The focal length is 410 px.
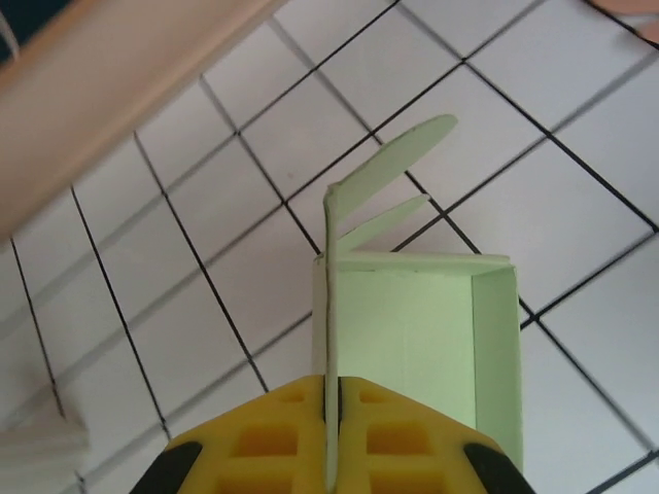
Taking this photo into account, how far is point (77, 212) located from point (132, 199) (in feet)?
0.256

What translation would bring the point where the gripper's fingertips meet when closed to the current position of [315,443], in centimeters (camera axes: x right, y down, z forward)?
(-0.3, -0.4, -3.0)

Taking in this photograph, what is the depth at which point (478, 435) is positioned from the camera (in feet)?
0.214

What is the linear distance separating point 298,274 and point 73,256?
0.271 meters

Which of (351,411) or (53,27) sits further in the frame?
(53,27)

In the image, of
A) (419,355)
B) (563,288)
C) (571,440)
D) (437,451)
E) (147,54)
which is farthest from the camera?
(147,54)

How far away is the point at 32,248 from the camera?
47.0cm

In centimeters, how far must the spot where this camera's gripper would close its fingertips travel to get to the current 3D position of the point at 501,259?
15.9

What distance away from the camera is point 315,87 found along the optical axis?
1.298 ft

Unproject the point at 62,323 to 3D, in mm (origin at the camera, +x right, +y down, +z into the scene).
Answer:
(-279, 78, 425)

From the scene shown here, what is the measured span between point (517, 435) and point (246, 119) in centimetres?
35.5

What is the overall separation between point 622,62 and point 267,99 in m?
0.304

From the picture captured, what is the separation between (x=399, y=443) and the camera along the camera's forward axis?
71mm

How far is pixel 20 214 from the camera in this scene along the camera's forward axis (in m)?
0.492

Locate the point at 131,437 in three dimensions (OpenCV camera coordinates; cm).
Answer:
(-17.6, 16.9, 36.2)

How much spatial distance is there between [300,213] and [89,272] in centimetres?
24.6

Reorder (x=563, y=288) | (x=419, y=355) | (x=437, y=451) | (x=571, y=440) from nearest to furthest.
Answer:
(x=437, y=451) < (x=419, y=355) < (x=571, y=440) < (x=563, y=288)

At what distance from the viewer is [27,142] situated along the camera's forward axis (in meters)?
0.443

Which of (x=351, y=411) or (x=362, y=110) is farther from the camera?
(x=362, y=110)

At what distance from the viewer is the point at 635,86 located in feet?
0.982

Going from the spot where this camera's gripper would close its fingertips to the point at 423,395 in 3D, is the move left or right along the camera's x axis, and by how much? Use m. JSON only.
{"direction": "right", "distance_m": 0.053}

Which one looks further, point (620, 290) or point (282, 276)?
point (282, 276)

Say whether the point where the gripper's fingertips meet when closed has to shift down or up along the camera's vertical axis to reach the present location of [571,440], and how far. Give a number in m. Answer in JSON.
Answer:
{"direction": "down", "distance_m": 0.088}

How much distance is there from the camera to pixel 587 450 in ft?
0.830

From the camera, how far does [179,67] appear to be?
46.2 cm

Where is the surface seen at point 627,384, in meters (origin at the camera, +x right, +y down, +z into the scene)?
(0.190, 0.085, 0.255)

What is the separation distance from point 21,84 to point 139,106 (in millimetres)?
111
